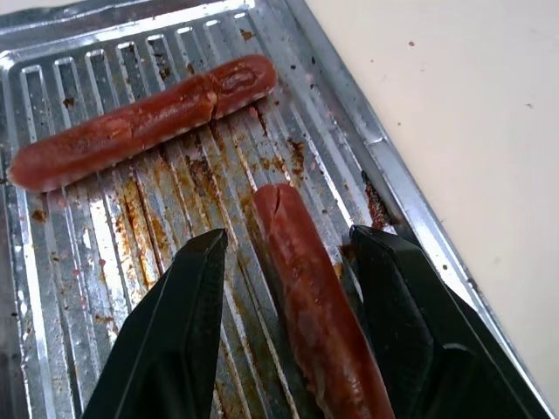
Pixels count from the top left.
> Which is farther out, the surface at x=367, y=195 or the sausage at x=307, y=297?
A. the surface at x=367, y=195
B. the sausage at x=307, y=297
A.
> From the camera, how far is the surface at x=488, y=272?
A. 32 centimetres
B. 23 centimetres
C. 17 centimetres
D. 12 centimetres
D.
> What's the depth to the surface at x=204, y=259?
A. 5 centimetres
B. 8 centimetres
B.
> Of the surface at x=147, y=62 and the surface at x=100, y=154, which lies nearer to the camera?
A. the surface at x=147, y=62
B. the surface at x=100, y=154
B.
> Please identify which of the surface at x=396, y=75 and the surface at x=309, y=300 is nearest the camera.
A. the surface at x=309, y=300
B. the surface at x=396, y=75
A.
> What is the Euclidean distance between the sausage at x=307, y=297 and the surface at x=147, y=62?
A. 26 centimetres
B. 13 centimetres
B.
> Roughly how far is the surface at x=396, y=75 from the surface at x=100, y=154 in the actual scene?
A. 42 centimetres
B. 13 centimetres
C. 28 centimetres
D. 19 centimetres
B.
